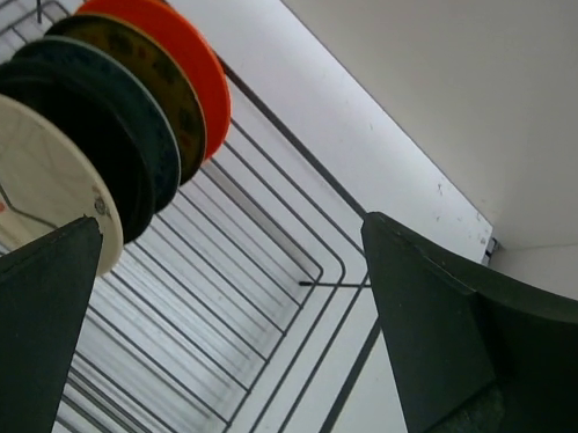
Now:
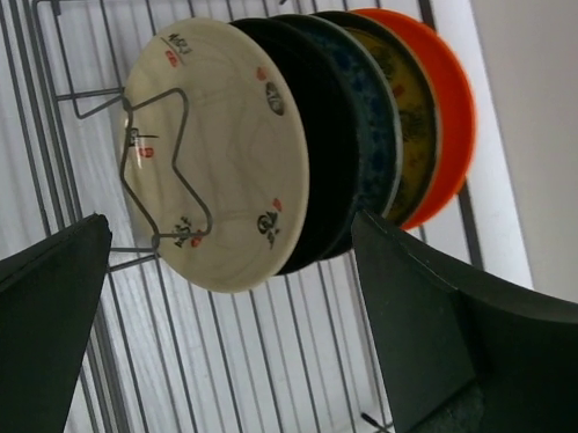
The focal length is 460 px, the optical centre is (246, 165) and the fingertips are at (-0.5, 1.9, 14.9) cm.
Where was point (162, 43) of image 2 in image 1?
out of view
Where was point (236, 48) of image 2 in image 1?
out of view
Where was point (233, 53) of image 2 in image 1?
out of view
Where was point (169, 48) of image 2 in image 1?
out of view
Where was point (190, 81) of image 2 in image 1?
out of view
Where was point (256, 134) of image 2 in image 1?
[49, 153]
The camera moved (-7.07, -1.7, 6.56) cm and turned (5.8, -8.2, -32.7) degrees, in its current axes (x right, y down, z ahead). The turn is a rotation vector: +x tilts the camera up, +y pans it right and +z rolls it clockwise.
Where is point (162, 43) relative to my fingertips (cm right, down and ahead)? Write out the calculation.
In image 1: out of view, so can't triangulate
Depth ≈ 26.1 cm
Right of the camera = (x - centre x) × depth / focal length = (162 - 246) × 26.1 / 460 = -4.8 cm
Down from the camera = (y - centre y) × depth / focal length = (43 - 165) × 26.1 / 460 = -6.9 cm
From the fingertips = (right, down, depth) - fingertips = (-4.8, -6.9, 26.1) - (-0.5, 1.9, 14.9) = (-4.3, -8.8, 11.2) cm
Is that point where the fingertips would close? no
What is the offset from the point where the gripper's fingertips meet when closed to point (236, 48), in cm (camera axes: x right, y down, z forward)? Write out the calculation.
In image 1: out of view, so can't triangulate
Depth ≈ 22.2 cm
Right of the camera = (x - centre x) × depth / focal length = (236 - 246) × 22.2 / 460 = -0.5 cm
Down from the camera = (y - centre y) × depth / focal length = (48 - 165) × 22.2 / 460 = -5.6 cm
From the fingertips = (right, down, depth) - fingertips = (-0.5, -5.6, 22.2) - (-0.5, 1.9, 14.9) = (0.0, -7.5, 7.3) cm
Is that point where the fingertips would close? no
